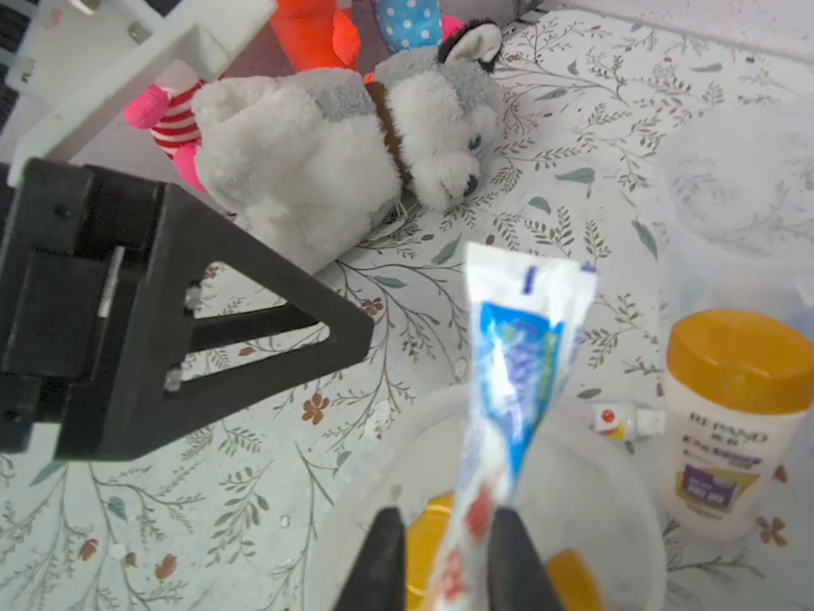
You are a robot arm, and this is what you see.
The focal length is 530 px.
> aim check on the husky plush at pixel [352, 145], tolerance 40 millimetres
No
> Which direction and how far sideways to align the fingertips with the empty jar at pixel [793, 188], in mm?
Right: 118 millimetres
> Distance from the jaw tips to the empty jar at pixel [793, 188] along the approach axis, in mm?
109 millimetres
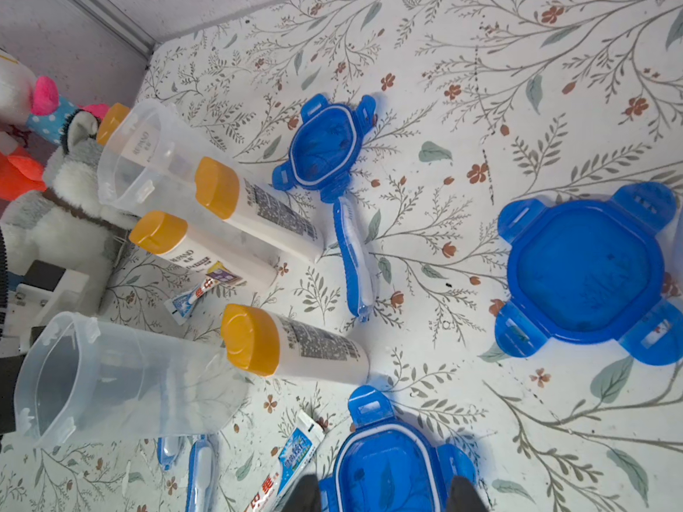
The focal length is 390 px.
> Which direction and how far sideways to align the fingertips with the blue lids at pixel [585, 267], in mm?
Right: 126 millimetres
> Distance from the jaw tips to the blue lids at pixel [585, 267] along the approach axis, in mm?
162 millimetres
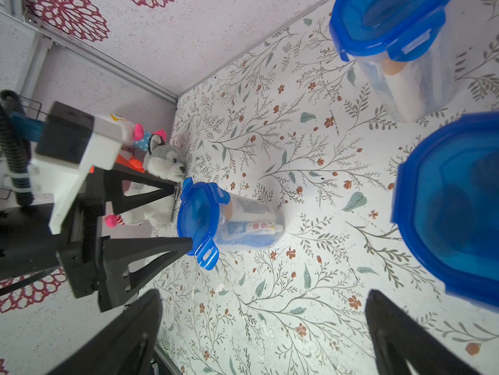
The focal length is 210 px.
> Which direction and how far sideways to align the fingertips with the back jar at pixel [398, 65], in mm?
Right: 107 millimetres
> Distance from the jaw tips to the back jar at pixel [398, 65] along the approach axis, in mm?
130 millimetres
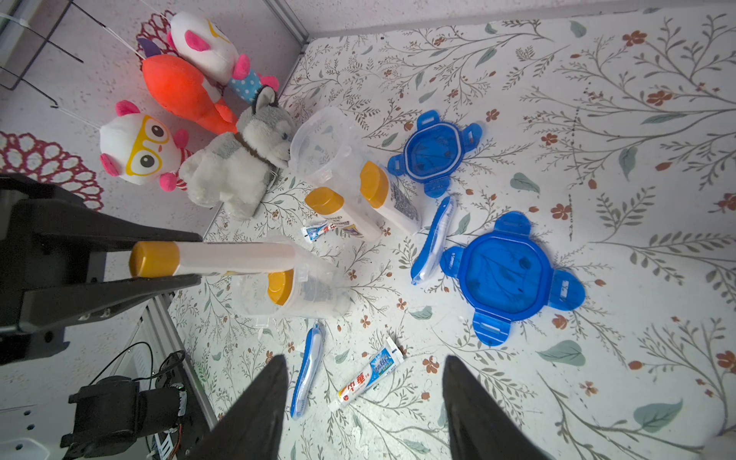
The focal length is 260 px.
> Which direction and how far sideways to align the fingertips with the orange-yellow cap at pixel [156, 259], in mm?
Left: 140 millimetres
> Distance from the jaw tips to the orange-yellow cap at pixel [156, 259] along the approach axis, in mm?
80 millimetres
